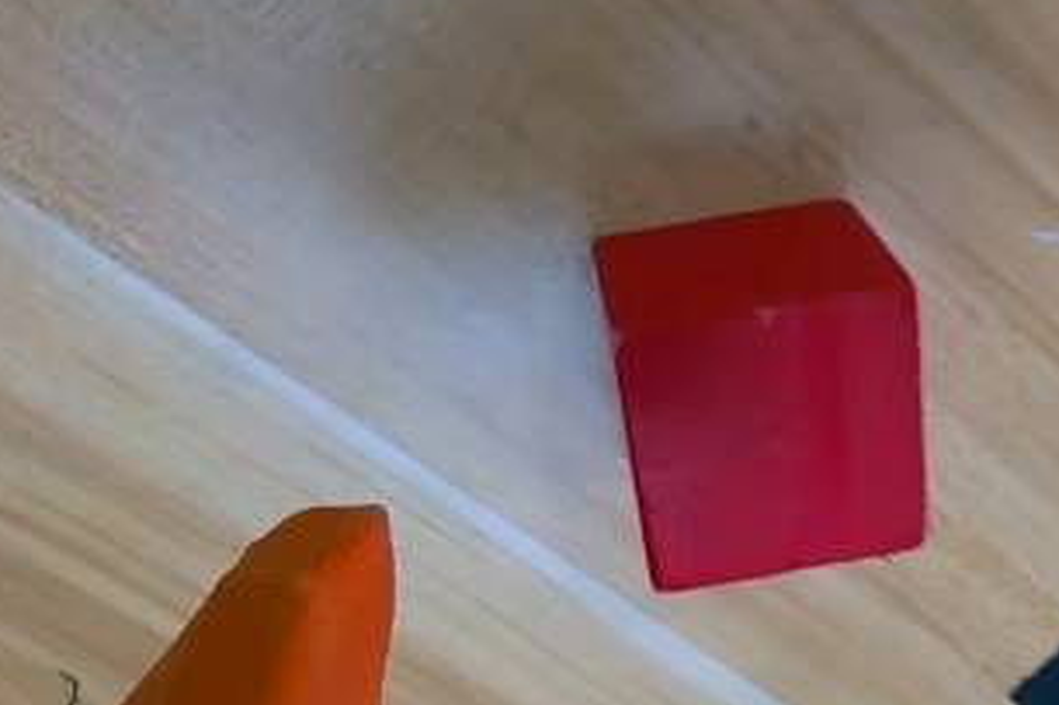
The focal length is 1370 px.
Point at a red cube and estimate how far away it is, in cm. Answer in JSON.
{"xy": [762, 328], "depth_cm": 17.3}
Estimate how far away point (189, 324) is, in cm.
20.5
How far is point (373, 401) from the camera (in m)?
0.21
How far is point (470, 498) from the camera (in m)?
0.22
